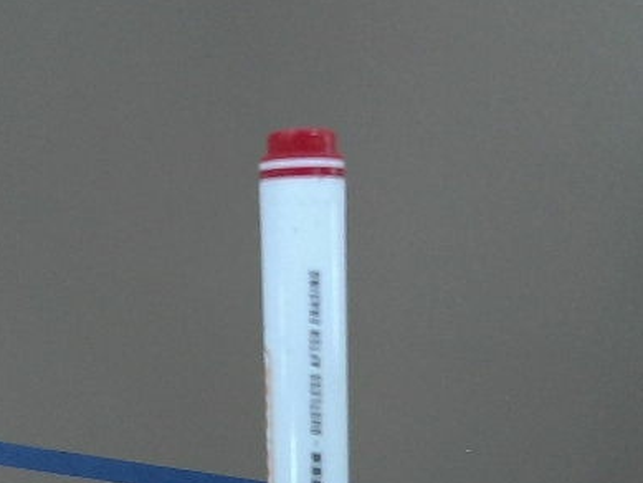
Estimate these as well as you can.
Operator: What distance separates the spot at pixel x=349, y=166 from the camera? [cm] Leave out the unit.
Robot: 33.2
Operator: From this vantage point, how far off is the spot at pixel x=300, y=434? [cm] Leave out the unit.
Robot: 11.9
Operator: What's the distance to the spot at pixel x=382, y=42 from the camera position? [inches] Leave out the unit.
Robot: 13.2
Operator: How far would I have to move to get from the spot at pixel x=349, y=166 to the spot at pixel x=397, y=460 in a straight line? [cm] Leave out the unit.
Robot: 12.9
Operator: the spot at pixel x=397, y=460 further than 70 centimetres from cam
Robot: nope
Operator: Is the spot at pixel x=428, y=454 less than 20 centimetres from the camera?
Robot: nope
